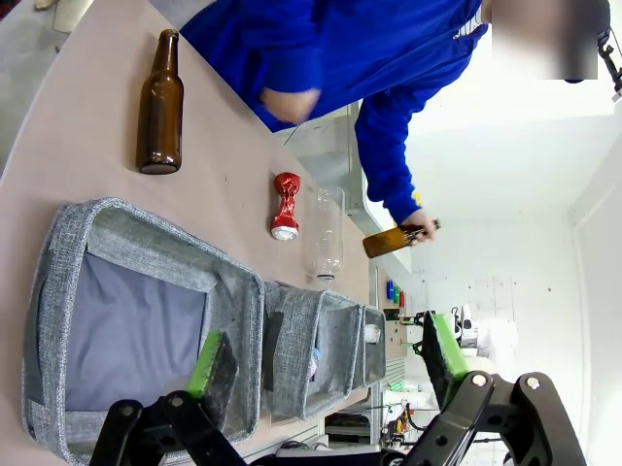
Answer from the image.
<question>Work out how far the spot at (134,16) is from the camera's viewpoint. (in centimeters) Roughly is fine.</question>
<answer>36 centimeters.</answer>
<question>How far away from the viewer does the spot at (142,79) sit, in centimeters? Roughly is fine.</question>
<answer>38 centimeters.</answer>
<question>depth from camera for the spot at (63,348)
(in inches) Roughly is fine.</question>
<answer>8 inches.</answer>
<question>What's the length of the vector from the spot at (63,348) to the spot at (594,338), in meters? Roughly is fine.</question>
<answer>3.97 meters.</answer>
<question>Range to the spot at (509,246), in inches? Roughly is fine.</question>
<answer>134 inches.</answer>
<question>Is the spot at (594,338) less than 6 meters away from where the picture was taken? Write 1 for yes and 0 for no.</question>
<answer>1</answer>
